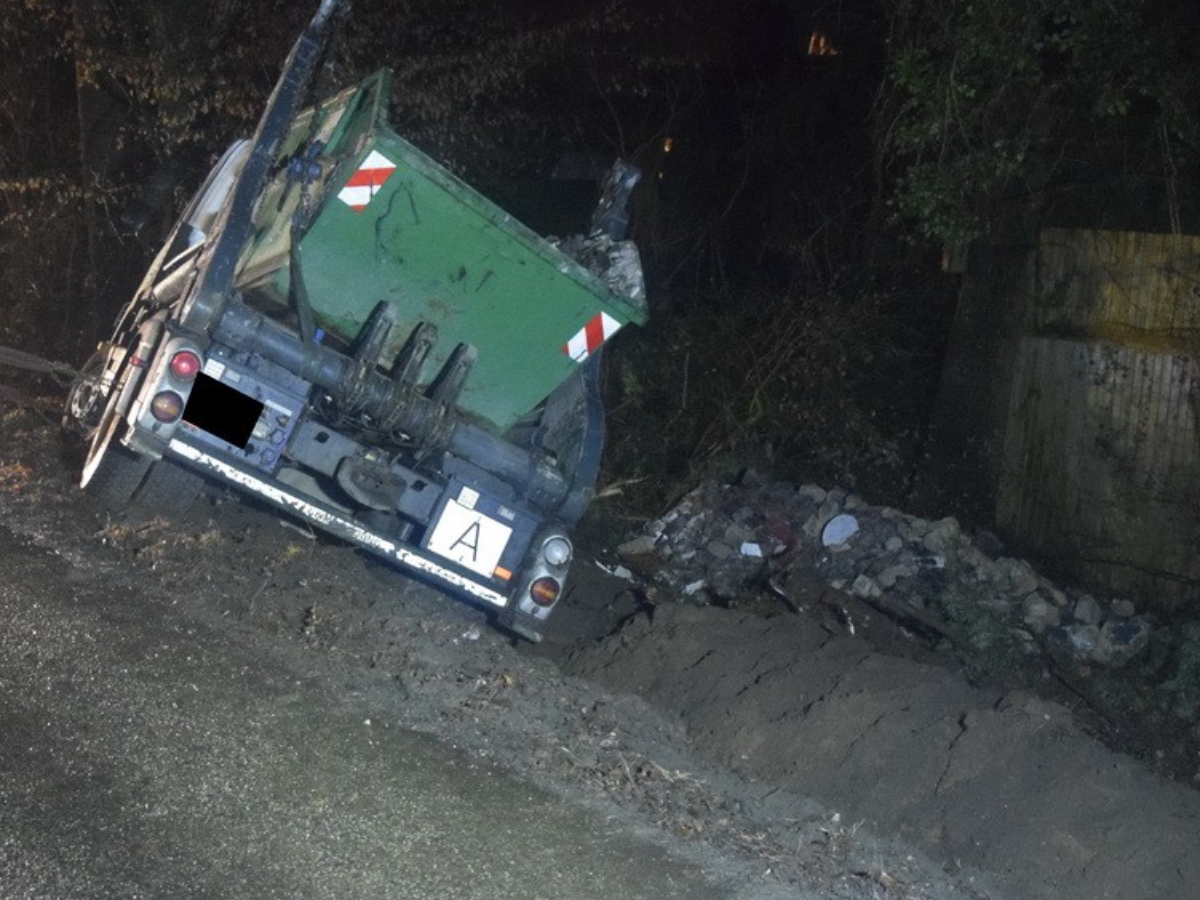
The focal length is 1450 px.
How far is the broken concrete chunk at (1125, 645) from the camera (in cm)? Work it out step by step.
Endpoints: (1095, 641), (1149, 641)
Actual size ≈ 34.5 cm
Size in pixels = 1149 - 1095 = 54 px
Depth = focal length · actual size / size in pixels = 1450 · 34.5 / 54 = 926.4 cm
